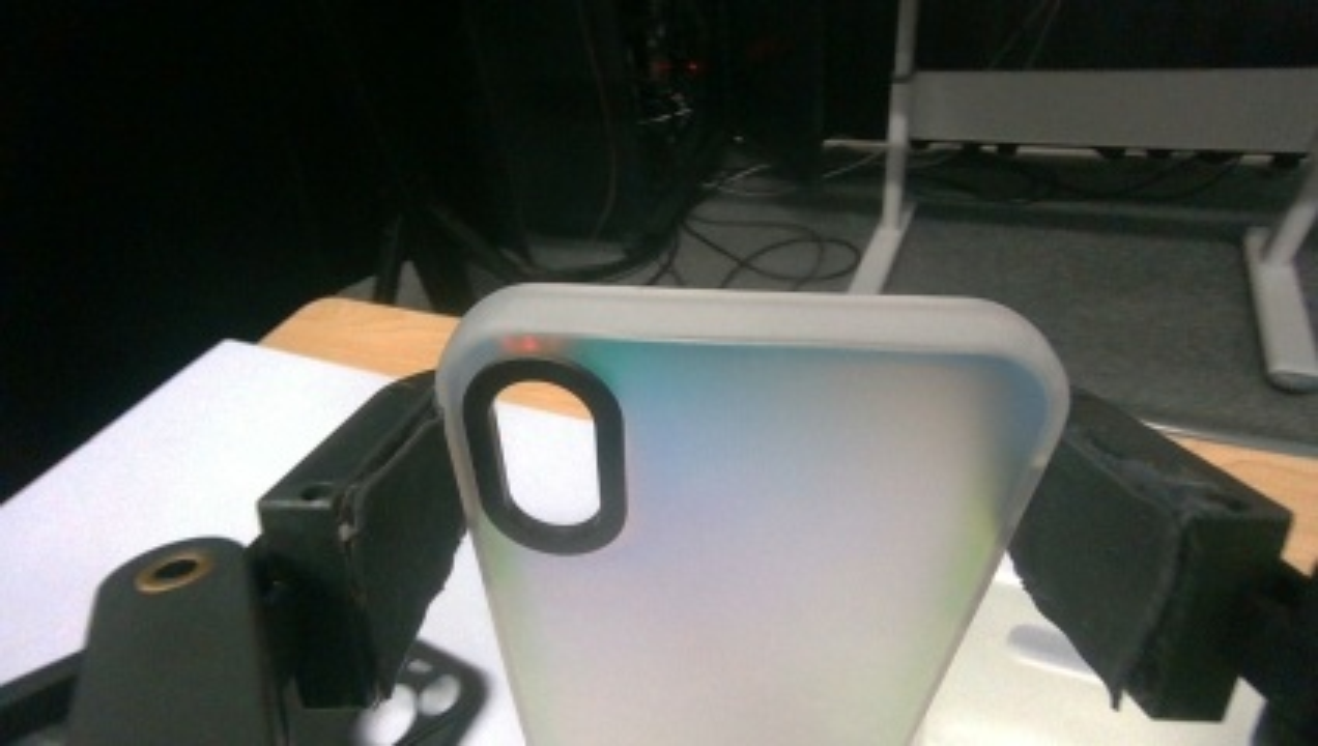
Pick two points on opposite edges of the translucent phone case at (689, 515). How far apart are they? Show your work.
True size ≈ 6.4 cm
Edge pixels: (470, 515), (1018, 515)
Size in pixels = 1018 − 470 = 548 px
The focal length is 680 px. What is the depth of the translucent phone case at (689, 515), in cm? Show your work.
Distance = focal length × true size ÷ size in pixels = 680 × 6.4 ÷ 548 = 7.9 cm
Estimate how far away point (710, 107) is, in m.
1.92
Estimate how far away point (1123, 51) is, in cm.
151.3
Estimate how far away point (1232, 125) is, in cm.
127.3
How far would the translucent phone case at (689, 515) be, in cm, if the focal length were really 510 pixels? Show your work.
Distance = focal length × true size ÷ size in pixels = 510 × 6.4 ÷ 548 = 6.0 cm
